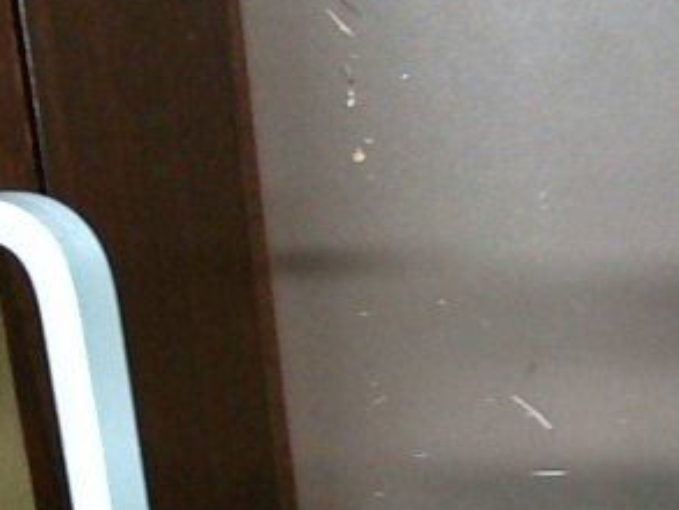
Prompt: Need depth of point (253,302) from the camera.
[a] 56.0 cm
[b] 30.9 cm
Response: [b]

Prompt: What's the depth to the bar at (96,471)?
[a] 23.0 cm
[b] 16.2 cm
[c] 8.0 cm
[d] 11.4 cm
Response: [b]

Prompt: Depth estimate for point (617,205), please.
[a] 27.7 cm
[b] 13.3 cm
Response: [a]

Prompt: Work out how far point (300,295) is from the camera's viewpoint.
[a] 76.9 cm
[b] 31.8 cm
[c] 20.4 cm
[d] 49.4 cm
Response: [b]

Prompt: I want to know how far point (79,181) is from the camera.
[a] 22.0 cm
[b] 76.1 cm
[c] 50.3 cm
[d] 33.3 cm
Response: [a]

Prompt: Give me the depth of point (286,436).
[a] 141.6 cm
[b] 32.8 cm
[c] 15.8 cm
[d] 68.1 cm
Response: [b]

